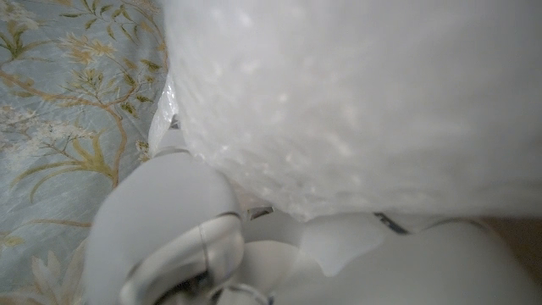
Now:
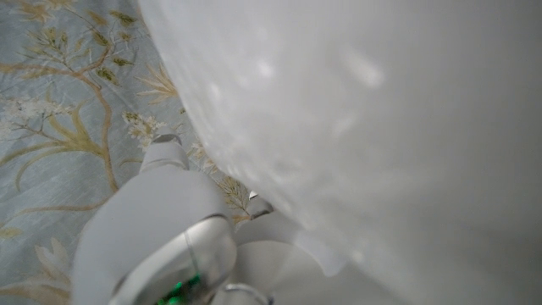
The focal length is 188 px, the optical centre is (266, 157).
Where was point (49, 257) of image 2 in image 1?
[42, 270]
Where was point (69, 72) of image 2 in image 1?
[98, 104]
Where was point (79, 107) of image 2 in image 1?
[100, 133]
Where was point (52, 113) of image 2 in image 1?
[77, 136]
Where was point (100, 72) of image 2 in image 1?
[124, 106]
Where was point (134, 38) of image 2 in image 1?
[157, 81]
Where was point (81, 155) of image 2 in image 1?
[93, 175]
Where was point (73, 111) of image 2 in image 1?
[94, 136]
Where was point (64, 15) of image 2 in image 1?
[104, 60]
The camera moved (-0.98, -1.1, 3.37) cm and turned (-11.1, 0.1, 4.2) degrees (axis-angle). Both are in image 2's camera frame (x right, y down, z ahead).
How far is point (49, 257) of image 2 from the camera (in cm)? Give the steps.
Match in image 1: (42, 270)
Lens distortion: small, but non-square pixels can throw off triangulation
Depth by eye ≈ 26.1 cm
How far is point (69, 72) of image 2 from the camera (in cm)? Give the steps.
Match in image 1: (98, 104)
Lens distortion: small, but non-square pixels can throw off triangulation
Depth by eye ≈ 35.4 cm
